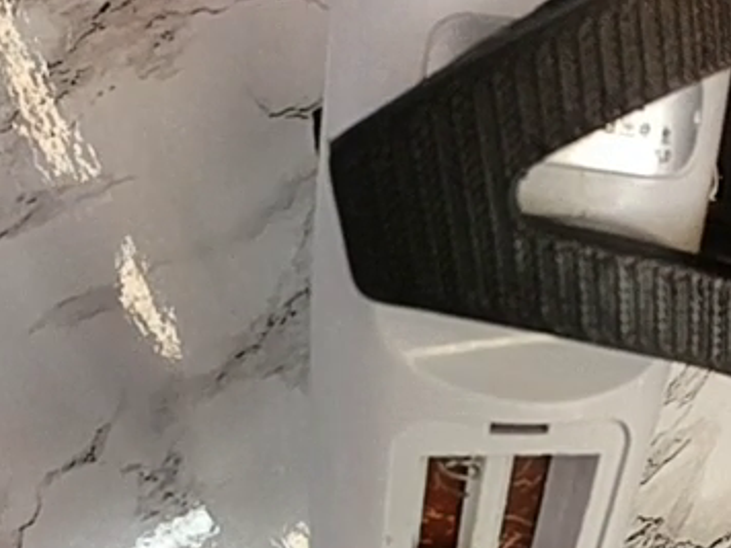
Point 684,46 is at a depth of 50 mm.
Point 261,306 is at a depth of 144 mm.
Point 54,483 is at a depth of 128 mm.
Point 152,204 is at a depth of 134 mm.
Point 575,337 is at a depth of 60 mm.
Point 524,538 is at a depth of 86 mm.
